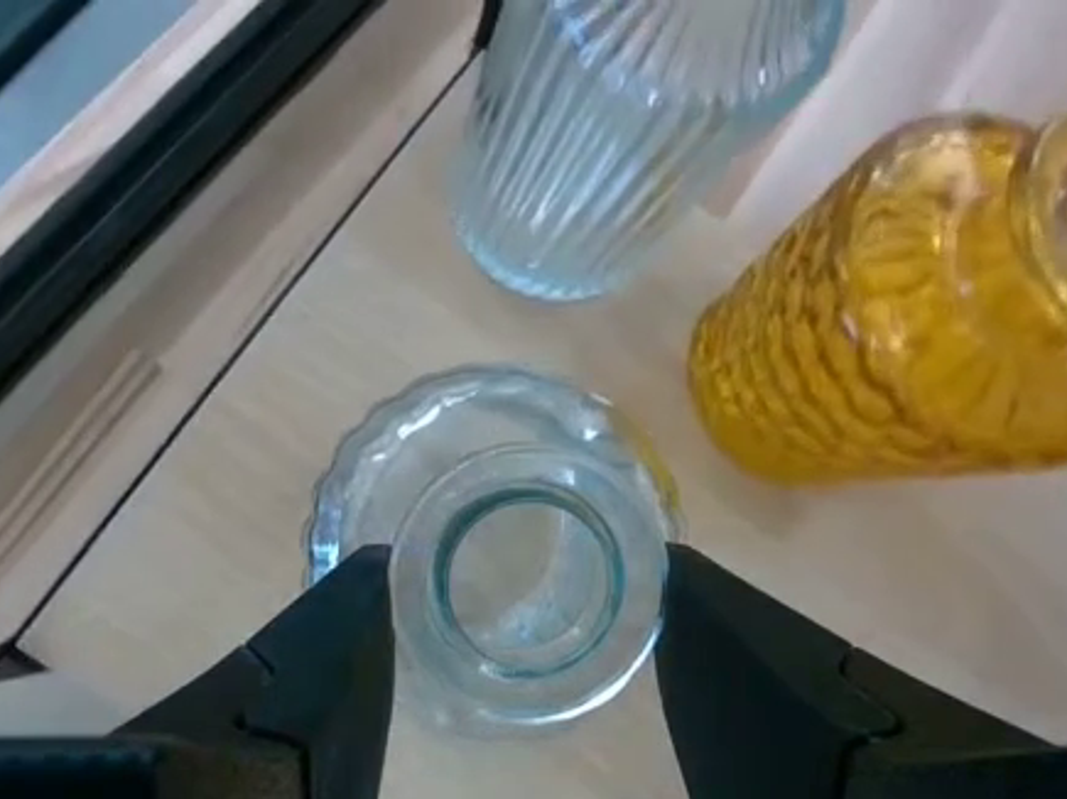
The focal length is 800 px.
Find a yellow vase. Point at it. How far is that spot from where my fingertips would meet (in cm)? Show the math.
Where the fingertips would meet: pixel (534, 586), depth ≈ 11.0 cm
Yellow vase: pixel (943, 332), depth ≈ 13.8 cm
Forward = object depth - fingertip depth = 13.8 - 11.0 = 2.8 cm
Right of the fingertips ≈ 7.4 cm
Down from the fingertips ≈ -3.9 cm
Distance = √(forward² + right² + down²) = √(2.8² + 7.4² + (-3.9)²) = 8.8 cm
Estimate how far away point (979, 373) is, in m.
0.138
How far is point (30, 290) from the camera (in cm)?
21.6
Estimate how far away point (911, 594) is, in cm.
21.8
